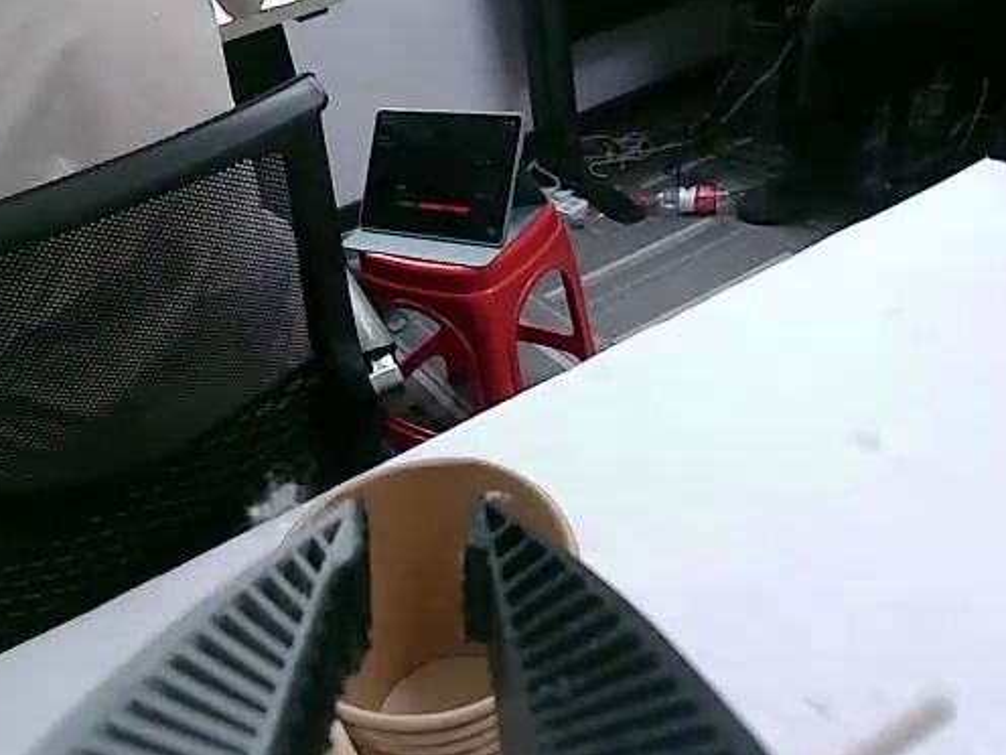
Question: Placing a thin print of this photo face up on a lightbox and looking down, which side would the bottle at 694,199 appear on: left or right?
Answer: right

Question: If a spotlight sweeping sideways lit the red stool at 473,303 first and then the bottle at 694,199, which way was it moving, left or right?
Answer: right

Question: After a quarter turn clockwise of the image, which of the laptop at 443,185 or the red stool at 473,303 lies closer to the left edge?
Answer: the red stool

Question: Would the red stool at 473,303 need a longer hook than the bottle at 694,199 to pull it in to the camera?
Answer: no

